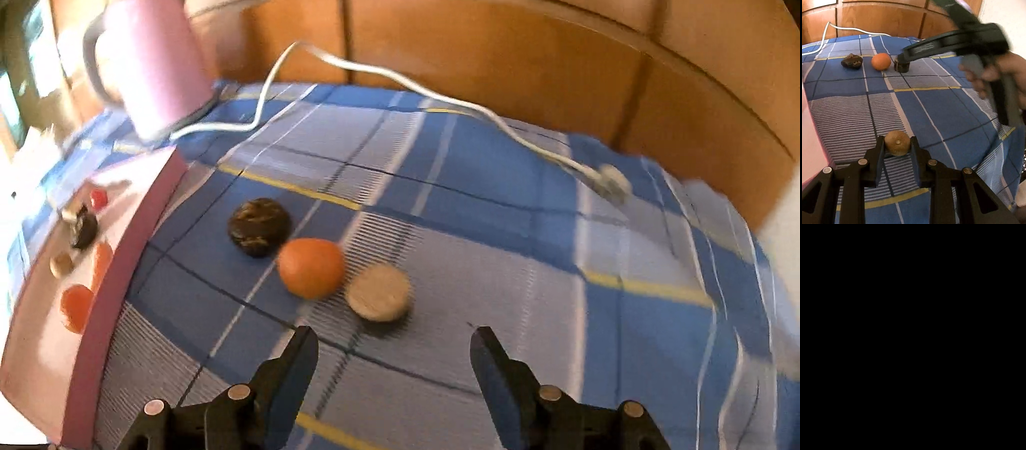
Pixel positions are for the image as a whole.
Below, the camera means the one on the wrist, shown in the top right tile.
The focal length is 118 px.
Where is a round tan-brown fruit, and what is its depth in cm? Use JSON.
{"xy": [897, 147], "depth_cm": 10.3}
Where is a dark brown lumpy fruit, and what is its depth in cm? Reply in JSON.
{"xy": [852, 62], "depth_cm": 21.4}
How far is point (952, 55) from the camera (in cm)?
34.4
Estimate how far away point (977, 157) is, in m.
0.12
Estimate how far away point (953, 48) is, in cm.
9.4
